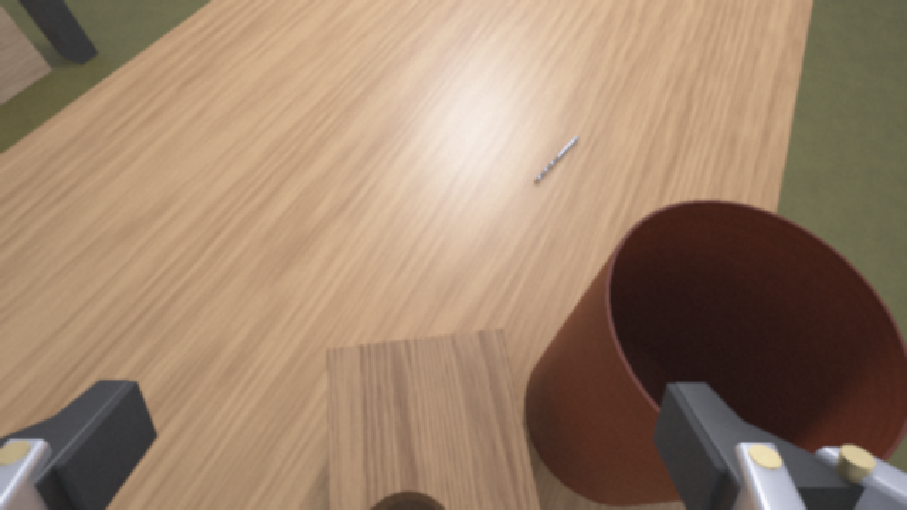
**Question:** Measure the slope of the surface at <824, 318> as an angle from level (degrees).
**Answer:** 90 degrees

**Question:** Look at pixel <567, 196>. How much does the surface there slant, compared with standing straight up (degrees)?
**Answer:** 90 degrees

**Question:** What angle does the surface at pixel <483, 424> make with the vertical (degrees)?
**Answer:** 90 degrees

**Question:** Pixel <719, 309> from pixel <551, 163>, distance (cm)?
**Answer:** 17.8 cm

